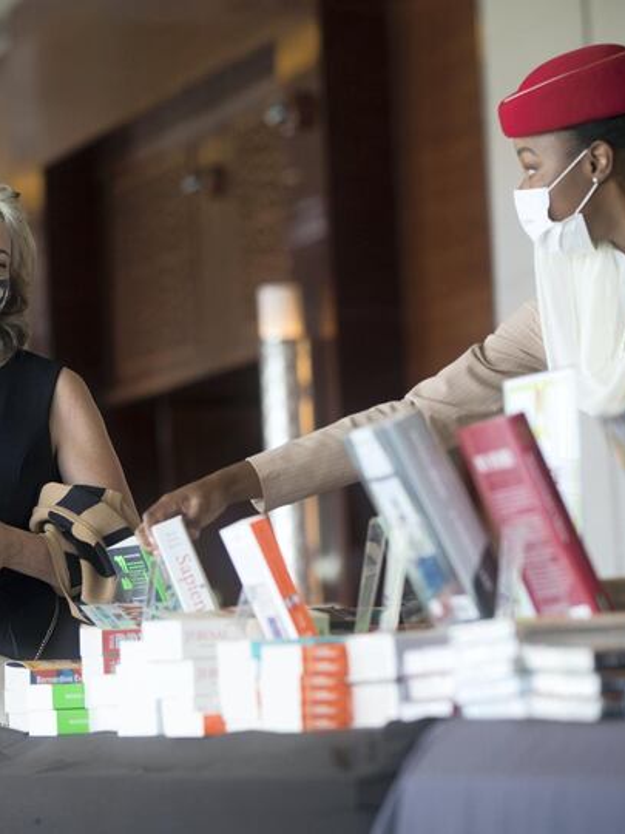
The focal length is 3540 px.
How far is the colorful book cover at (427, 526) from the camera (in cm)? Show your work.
Edge pixels: (383, 419), (479, 620)
Real size ~ 29.1 cm
Apparent size = sqrt((479 - 383)**2 + (620 - 419)**2) = 223 px
Distance = focal length * real size / apparent size = 3540 * 29.1 / 223 = 461.9 cm
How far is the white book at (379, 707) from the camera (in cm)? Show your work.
Edge pixels: (351, 705), (399, 705)
Real size ~ 6.3 cm
Apparent size = 399 - 351 = 48 px
Distance = focal length * real size / apparent size = 3540 * 6.3 / 48 = 464.6 cm
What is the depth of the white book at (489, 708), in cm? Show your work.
Edge pixels: (460, 714), (527, 706)
Real size ~ 8.6 cm
Apparent size = sqrt((527 - 460)**2 + (714 - 706)**2) = 67 px
Distance = focal length * real size / apparent size = 3540 * 8.6 / 67 = 454.4 cm
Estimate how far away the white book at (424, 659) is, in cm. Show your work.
Edge pixels: (401, 663), (455, 657)
Real size ~ 7.1 cm
Apparent size = sqrt((455 - 401)**2 + (663 - 657)**2) = 54 px
Distance = focal length * real size / apparent size = 3540 * 7.1 / 54 = 465.4 cm
